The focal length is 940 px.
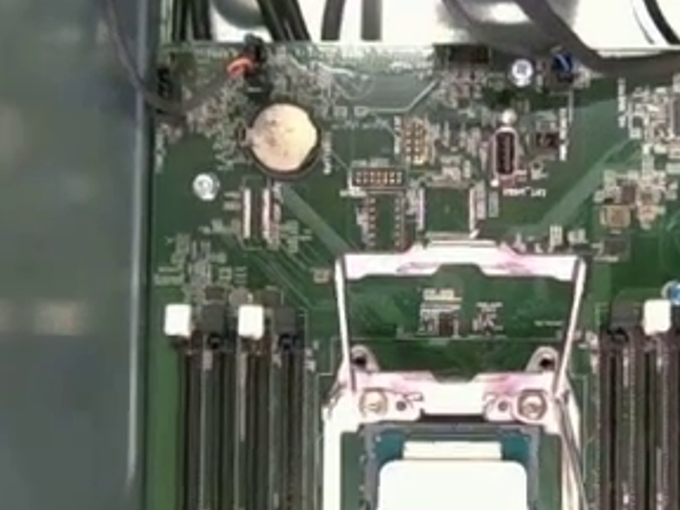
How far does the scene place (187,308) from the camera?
0.878ft

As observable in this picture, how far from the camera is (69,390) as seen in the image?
0.759 ft

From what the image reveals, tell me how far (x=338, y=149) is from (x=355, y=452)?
0.090 meters

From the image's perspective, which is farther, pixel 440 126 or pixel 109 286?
pixel 440 126

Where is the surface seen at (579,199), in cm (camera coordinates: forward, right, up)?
(27.7, 7.2, 1.7)

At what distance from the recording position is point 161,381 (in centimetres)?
28.3

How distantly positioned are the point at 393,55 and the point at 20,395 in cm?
14.7

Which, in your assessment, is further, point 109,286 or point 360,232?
point 360,232

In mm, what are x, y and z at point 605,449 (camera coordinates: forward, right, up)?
(268, 78, -57)

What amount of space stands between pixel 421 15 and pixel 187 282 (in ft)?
0.366

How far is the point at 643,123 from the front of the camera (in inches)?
10.92

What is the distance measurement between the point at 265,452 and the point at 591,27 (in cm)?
16.6

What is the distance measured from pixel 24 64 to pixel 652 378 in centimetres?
18.7

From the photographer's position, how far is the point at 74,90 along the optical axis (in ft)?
0.772

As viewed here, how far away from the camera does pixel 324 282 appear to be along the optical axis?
0.282 meters

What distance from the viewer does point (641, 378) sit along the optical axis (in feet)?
0.880

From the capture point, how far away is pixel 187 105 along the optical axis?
27.6 cm

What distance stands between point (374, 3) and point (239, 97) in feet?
0.179

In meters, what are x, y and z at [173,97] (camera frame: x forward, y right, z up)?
(0.286, -0.049, 0.047)

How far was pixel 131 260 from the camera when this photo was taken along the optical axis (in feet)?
0.915
